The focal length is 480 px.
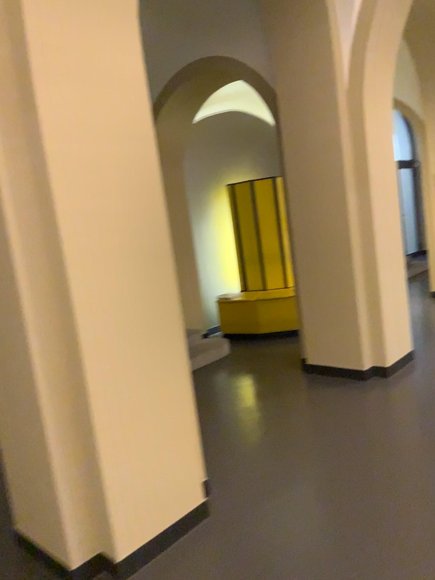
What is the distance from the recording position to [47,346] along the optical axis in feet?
6.44

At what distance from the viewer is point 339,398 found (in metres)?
3.64

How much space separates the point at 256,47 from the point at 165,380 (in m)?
3.41

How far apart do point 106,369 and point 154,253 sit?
56 cm

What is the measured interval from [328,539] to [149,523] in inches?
31.1

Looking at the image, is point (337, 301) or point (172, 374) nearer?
point (172, 374)

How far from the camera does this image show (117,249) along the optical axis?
2.05m

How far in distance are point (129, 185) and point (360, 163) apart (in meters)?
2.33

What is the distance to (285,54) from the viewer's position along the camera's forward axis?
3.94 m

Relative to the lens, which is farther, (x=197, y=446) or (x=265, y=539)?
(x=197, y=446)

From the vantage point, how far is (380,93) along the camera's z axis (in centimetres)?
376

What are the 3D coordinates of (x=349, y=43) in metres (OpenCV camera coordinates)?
(1.00, -1.81, 3.64)

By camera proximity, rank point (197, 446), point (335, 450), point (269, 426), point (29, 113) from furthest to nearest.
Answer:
point (269, 426)
point (335, 450)
point (197, 446)
point (29, 113)

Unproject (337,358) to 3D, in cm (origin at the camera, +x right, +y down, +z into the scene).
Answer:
(104, 64, 414)

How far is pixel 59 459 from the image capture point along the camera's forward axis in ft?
6.61

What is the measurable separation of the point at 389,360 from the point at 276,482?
1836mm

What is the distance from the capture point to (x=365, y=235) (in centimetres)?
387

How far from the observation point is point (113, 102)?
2043 mm

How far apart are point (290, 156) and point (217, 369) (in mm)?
2181

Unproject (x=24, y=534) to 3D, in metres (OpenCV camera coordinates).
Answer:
(-0.99, 1.30, 2.50)

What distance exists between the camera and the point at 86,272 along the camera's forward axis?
195 cm

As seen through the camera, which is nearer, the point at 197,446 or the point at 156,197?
the point at 156,197

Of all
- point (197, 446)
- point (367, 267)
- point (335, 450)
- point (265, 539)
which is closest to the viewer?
point (265, 539)
